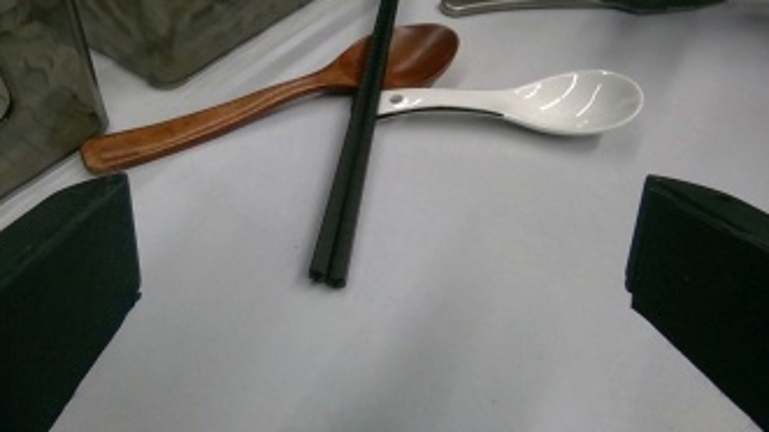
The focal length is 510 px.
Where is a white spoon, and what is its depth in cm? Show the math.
Location: (581, 103)
Edge pixels: (379, 102), (642, 102)
Span in the image = 642 - 379 = 263 px
Physical span ≈ 12.0 cm
Distance from the camera = focal length * physical span / span in the image = 510 * 12.0 / 263 = 23.3 cm
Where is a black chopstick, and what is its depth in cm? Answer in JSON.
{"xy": [335, 242], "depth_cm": 17.8}
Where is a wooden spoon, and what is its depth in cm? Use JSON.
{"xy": [423, 42], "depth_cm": 25.3}
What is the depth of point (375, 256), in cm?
18.4
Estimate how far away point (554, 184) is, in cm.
21.9
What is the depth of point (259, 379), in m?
0.150
